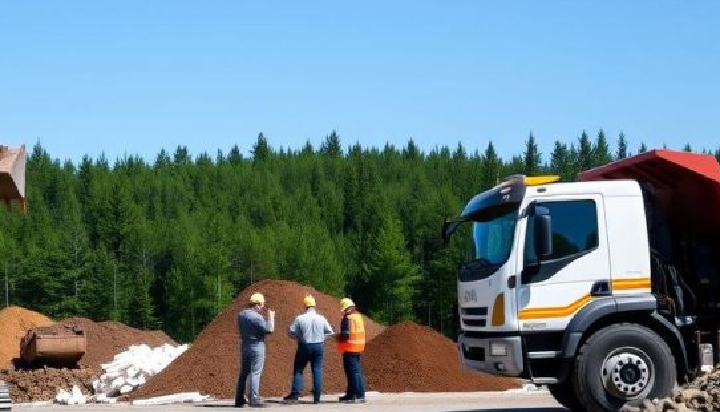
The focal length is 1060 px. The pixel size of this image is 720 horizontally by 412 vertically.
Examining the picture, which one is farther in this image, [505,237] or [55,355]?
[55,355]

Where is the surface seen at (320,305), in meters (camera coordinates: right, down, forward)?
(-0.88, 2.23, 23.68)

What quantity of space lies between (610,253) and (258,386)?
23.5 ft

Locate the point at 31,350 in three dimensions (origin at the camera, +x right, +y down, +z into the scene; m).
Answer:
(-6.94, 3.04, 21.99)

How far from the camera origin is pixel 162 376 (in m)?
20.3

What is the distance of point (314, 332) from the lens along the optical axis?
17.1 meters

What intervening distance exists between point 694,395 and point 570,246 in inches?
267

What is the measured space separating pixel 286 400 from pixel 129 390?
13.9 ft

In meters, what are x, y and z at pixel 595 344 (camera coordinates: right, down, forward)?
(2.65, 1.57, 11.96)

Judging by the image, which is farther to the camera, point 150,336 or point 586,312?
point 150,336

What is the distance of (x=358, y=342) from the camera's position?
56.5 ft

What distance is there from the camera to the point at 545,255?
39.5 feet

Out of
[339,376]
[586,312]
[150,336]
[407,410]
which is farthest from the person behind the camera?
[150,336]

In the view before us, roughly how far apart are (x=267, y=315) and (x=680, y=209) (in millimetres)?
7223

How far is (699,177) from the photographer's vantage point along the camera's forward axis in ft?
40.3

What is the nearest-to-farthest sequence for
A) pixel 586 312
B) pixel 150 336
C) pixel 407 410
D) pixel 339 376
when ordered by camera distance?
pixel 586 312, pixel 407 410, pixel 339 376, pixel 150 336

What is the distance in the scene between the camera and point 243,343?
55.7 feet

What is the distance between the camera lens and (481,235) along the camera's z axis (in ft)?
42.5

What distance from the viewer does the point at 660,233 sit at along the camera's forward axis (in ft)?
42.0

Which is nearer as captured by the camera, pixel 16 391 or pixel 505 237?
pixel 505 237

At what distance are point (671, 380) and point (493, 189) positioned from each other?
9.82 ft

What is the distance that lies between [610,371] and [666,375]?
2.04 feet

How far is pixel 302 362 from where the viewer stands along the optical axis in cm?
1751
